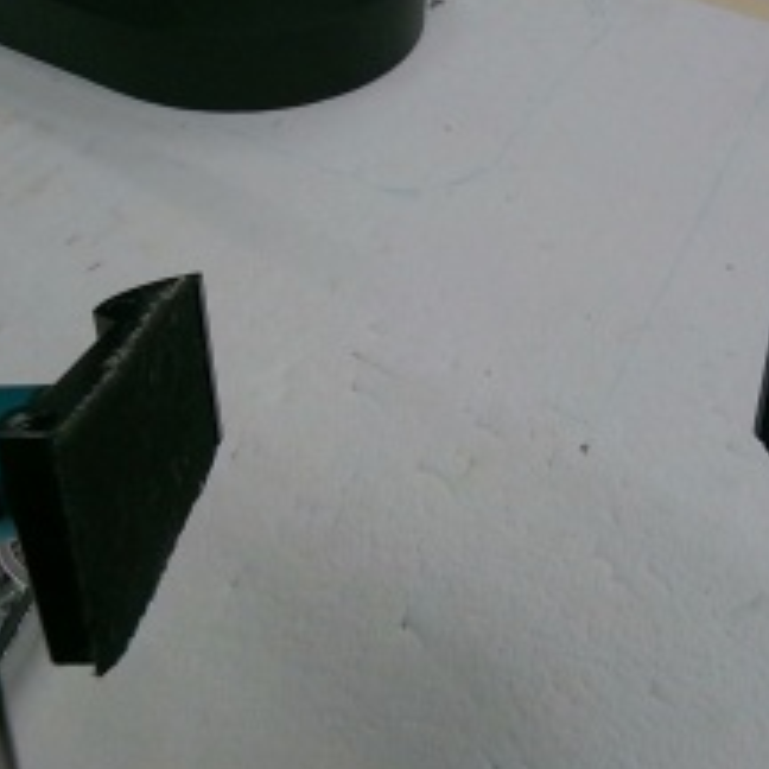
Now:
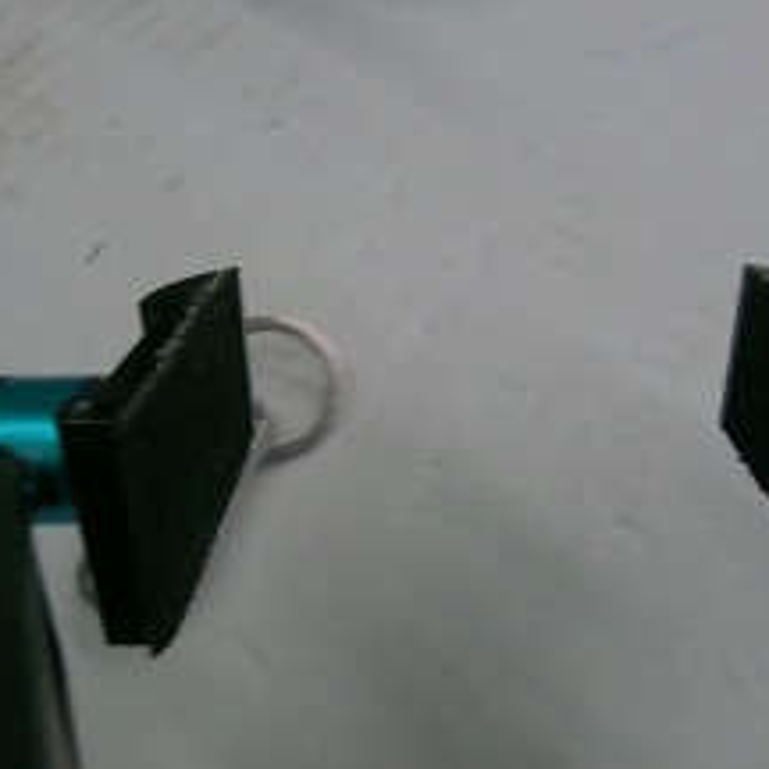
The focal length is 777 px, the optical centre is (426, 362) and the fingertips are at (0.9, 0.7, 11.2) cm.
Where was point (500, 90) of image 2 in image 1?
[310, 227]
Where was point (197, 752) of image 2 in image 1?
out of view
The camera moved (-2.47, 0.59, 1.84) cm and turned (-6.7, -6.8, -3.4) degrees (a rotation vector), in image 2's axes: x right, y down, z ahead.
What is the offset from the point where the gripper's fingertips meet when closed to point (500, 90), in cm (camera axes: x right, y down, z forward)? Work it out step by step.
Match in image 1: (310, 227)
Lens distortion: small
Corrected for the turn = (310, 227) rotated by (6.7, 6.8, 3.4) degrees = (412, 129)
Disparity in x = 412 - 500 = -88 px
Pixels from centre = 412 - 426 = -14 px
Depth = (focal length * move right - pixels from centre * move ahead) / disparity = (777 * (-2.47) - (-14) * 1.84) / (-88) = (-1919.19 - (-25.76)) / (-88) = -1893.43 / (-88) = 21.5 cm
Right of the camera = (x - centre x) * depth / focal length = (500 - 426) * 21.5 / 777 = 2.0 cm
Down from the camera = (y - centre y) * depth / focal length = (90 - 362) * 21.5 / 777 = -7.5 cm
From the fingertips = (right, down, depth) - fingertips = (2.0, -7.5, 21.5) - (0.9, 0.7, 11.2) = (1.1, -8.2, 10.3) cm
Would the fingertips close on that exact spot? no
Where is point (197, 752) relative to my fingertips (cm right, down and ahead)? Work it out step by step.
Match in image 1: out of view, so can't triangulate
Estimated depth: about 12.6 cm
Right of the camera = (x - centre x) * depth / focal length = (197 - 426) * 12.6 / 777 = -3.7 cm
Down from the camera = (y - centre y) * depth / focal length = (752 - 362) * 12.6 / 777 = 6.3 cm
From the fingertips = (right, down, depth) - fingertips = (-3.7, 6.3, 12.6) - (0.9, 0.7, 11.2) = (-4.6, 5.6, 1.4) cm
Would the fingertips close on that exact spot? no
